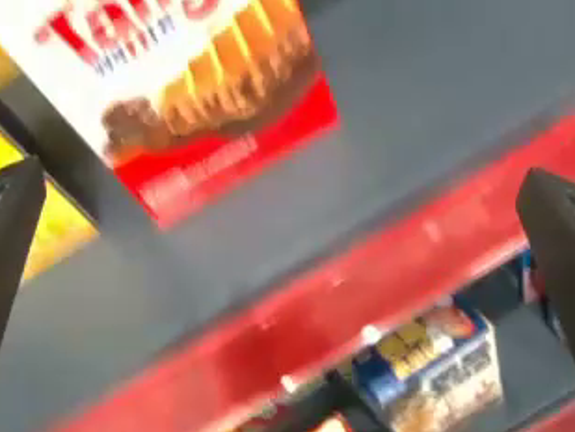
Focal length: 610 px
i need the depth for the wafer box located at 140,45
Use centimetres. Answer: Around 20.5 centimetres.
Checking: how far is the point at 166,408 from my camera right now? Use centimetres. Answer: Around 24.7 centimetres.
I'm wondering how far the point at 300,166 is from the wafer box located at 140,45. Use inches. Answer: Around 3.8 inches.
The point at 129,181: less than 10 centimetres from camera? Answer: No.
